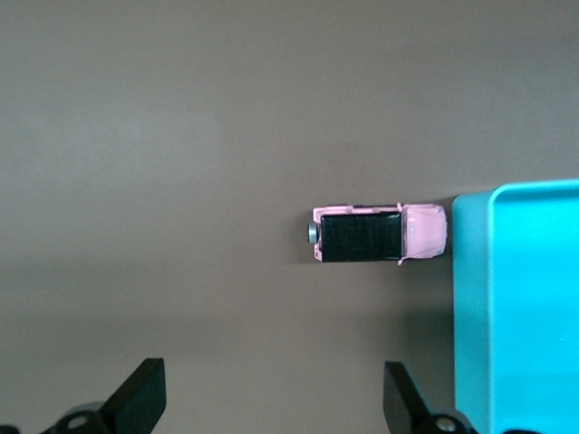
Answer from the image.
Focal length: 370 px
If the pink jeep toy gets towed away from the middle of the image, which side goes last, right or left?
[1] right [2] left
[2]
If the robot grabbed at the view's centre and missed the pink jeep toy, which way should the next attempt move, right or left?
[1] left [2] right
[2]
